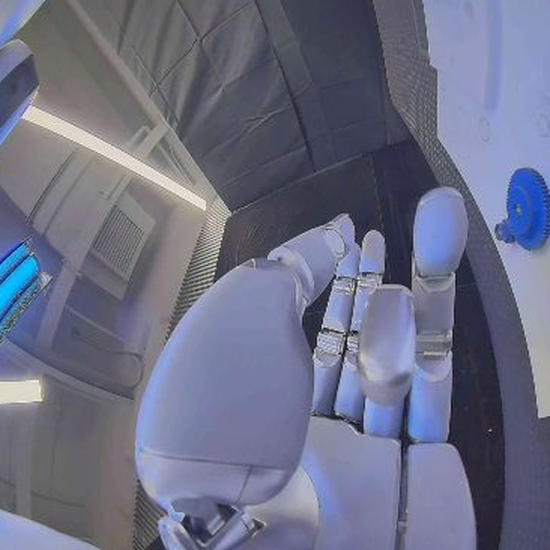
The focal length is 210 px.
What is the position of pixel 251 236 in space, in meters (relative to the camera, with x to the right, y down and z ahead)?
(-0.140, -0.185, 1.215)

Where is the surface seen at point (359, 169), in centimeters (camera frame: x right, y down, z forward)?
(42.8, -44.7, 94.8)

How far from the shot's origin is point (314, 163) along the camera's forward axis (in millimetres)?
1105

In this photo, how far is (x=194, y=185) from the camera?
7.580ft

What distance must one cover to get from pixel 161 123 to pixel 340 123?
1.779 m

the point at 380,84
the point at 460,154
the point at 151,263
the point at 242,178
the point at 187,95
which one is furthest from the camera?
the point at 151,263

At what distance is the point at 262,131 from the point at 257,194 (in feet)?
1.246

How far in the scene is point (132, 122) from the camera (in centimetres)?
166.4

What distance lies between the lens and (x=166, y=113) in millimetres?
991

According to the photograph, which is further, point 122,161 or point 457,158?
point 122,161

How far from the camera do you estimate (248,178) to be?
1269mm

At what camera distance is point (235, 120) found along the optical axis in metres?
1.005

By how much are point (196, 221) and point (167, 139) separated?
964mm

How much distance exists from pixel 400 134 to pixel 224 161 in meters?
1.017

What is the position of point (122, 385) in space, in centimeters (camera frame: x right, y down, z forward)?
(-115.7, 62.5, 120.0)

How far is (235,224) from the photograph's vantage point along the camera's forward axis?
139.9 centimetres

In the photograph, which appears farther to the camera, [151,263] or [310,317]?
[151,263]

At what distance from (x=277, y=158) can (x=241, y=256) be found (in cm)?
50.5

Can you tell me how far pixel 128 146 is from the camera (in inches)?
62.45

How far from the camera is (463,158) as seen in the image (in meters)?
0.195

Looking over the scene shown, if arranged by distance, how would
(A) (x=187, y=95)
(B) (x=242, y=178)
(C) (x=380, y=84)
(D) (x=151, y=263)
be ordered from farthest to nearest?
(D) (x=151, y=263) > (B) (x=242, y=178) > (A) (x=187, y=95) > (C) (x=380, y=84)

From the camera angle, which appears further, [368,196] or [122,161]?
[122,161]

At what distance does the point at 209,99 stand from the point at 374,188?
92.2 cm
